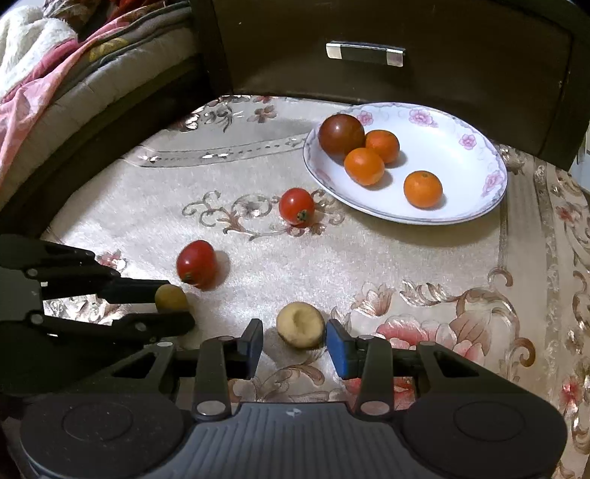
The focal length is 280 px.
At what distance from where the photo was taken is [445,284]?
0.17 meters

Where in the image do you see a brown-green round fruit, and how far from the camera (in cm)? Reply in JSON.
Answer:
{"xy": [170, 297], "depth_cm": 17.4}

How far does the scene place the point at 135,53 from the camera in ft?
0.94

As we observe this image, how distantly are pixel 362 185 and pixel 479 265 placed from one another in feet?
0.37

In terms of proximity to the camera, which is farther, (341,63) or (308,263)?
(341,63)

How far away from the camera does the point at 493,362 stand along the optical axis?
0.13 meters

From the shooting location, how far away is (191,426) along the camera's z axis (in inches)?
1.85

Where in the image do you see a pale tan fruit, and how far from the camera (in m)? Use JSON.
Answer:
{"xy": [300, 324], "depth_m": 0.141}

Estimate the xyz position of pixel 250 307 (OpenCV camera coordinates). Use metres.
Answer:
(-0.030, 0.045, 0.184)

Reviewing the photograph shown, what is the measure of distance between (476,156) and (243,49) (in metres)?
0.34

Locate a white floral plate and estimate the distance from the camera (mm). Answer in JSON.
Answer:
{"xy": [468, 159], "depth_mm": 224}

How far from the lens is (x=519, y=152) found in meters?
0.23

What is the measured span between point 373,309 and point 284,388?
73 millimetres

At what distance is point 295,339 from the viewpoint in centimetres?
14.3

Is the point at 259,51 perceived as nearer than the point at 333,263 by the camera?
No

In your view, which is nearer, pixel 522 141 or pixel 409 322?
pixel 409 322

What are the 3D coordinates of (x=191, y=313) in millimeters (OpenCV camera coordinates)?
(-75, 53, 186)

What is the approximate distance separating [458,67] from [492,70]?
3.8cm

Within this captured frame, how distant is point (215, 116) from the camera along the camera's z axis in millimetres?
373

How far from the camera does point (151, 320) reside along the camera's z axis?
14.5 centimetres
